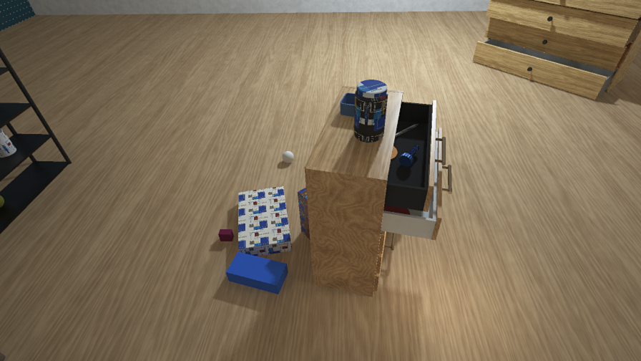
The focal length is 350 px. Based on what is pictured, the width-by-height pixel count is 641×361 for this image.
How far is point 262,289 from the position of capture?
120.0cm

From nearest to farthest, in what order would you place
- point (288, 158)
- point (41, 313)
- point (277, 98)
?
point (41, 313)
point (288, 158)
point (277, 98)

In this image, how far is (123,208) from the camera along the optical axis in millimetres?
1529

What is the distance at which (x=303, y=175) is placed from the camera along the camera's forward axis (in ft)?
5.433

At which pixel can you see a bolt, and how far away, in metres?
[407,157], 1.005 metres

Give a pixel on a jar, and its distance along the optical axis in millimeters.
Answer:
(370,110), 886 millimeters

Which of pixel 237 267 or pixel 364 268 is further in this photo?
pixel 237 267

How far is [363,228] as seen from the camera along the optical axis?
0.970 metres

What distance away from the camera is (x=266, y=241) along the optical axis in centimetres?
129.1

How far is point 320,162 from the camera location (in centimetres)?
89.6

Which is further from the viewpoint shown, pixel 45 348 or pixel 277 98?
pixel 277 98

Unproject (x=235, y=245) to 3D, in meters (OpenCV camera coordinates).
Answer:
(-0.328, 0.249, 1.357)

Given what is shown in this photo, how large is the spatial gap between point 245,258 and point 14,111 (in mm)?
1219

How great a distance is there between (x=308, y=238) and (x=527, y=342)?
30.54 inches

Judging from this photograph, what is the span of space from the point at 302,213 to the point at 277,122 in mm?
858

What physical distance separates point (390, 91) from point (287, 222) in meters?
0.612

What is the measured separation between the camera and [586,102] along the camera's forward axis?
208.7 cm

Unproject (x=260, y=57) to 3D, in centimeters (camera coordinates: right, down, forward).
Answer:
(-46.9, -95.2, 274.3)

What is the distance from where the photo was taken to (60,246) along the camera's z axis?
1.380 metres

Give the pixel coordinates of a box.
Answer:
(263, 222)
